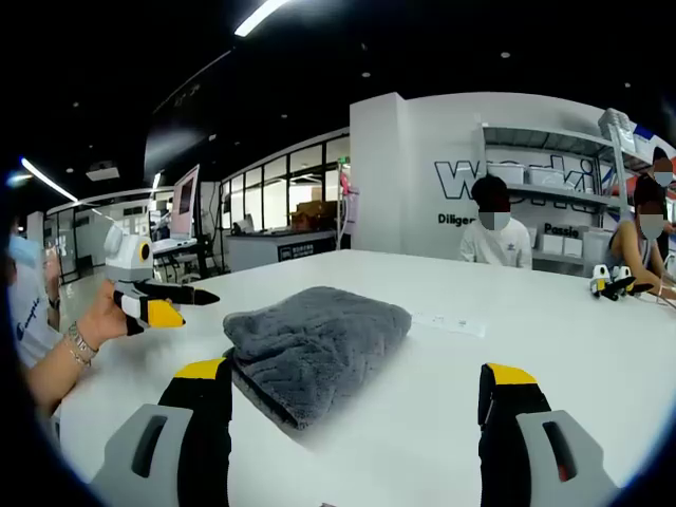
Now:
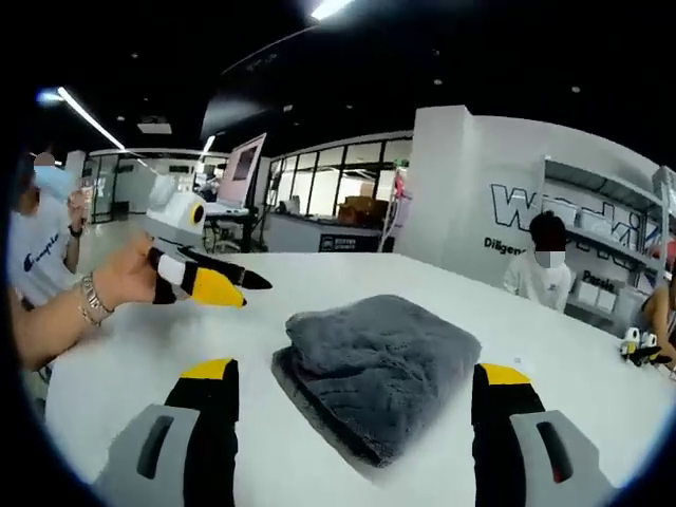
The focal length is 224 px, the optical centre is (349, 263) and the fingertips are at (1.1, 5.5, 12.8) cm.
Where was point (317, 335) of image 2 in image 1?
[247, 330]
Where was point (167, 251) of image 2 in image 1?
[125, 291]
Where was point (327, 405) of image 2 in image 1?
[258, 383]
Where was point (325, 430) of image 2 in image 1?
[262, 405]
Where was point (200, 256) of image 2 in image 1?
[155, 286]
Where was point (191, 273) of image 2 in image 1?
[144, 306]
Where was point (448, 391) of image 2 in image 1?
[364, 361]
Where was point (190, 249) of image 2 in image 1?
[146, 282]
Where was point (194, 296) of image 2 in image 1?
[151, 324]
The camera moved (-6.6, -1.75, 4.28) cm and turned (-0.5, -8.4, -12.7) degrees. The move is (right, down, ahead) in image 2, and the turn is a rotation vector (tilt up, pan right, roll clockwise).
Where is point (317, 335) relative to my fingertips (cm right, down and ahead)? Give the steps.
In image 1: (247, 330)
Lens distortion: too large to triangulate
Estimated depth ≈ 20.4 cm
Right of the camera ≈ -3.1 cm
Down from the camera ≈ 6.9 cm
Offset = (right, down, depth) - fingertips = (-3.1, 6.9, 20.4) - (1.1, 5.5, 12.8) = (-4.2, 1.4, 7.6) cm
Between the fingers? no
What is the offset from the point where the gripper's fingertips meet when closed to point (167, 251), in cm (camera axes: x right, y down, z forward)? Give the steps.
In image 1: (125, 291)
Lens distortion: too large to triangulate
Estimated depth ≈ 17.4 cm
Right of the camera ≈ -18.8 cm
Down from the camera ≈ -1.2 cm
Offset = (right, down, depth) - fingertips = (-18.8, -1.2, 17.4) - (1.1, 5.5, 12.8) = (-19.9, -6.7, 4.6) cm
Between the fingers? no
